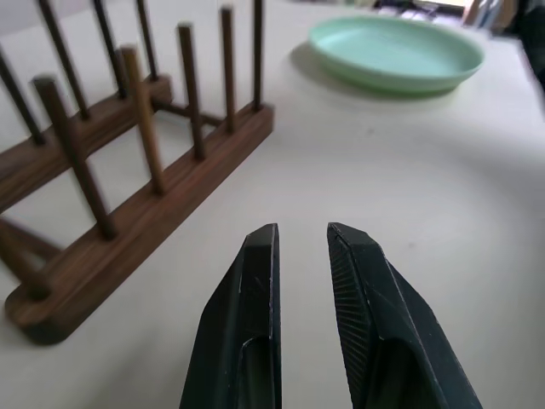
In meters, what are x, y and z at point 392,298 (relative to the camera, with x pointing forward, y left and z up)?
(0.065, -0.024, -0.018)

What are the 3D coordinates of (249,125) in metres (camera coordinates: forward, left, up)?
(0.241, 0.016, 0.058)

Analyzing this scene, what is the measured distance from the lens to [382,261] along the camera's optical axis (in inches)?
2.89

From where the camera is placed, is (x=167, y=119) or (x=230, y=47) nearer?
(x=230, y=47)

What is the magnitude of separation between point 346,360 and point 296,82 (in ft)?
1.006

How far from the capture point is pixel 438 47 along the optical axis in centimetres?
41.1

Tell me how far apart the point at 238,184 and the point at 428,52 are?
34.1 centimetres

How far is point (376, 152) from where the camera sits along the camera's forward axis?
0.842 feet

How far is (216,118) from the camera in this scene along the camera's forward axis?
0.841 feet

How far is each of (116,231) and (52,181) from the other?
98 mm

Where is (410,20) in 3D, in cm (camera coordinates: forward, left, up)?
(43.8, -18.2, 24.5)

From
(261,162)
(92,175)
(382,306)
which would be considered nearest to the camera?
(382,306)

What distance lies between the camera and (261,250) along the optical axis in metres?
0.079

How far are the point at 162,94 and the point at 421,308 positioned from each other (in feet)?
0.900

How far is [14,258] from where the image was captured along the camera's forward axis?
0.118 m

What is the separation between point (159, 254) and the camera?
179mm

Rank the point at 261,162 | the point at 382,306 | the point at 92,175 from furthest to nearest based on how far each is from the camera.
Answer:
the point at 261,162 > the point at 92,175 > the point at 382,306

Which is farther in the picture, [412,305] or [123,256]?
[123,256]

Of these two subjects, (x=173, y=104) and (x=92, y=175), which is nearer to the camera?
(x=92, y=175)

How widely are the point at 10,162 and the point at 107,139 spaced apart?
0.065 metres

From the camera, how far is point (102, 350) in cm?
14.1

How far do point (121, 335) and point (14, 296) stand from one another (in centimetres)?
4.5

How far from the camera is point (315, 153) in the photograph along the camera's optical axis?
25.2 cm
